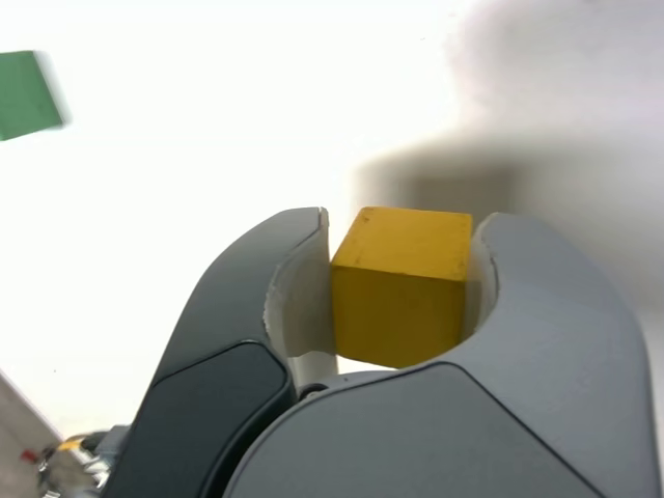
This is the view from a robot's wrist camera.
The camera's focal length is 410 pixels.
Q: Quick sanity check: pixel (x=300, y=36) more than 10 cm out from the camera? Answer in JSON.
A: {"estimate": true}
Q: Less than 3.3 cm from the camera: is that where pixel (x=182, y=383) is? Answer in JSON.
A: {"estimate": false}
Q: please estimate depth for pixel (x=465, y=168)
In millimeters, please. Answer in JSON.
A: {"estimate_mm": 195}
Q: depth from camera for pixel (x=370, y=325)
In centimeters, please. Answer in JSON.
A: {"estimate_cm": 12.2}
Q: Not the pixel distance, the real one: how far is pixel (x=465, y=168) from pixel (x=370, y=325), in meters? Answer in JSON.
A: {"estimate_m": 0.110}
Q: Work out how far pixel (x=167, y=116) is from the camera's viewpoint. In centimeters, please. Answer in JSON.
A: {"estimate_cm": 22.1}
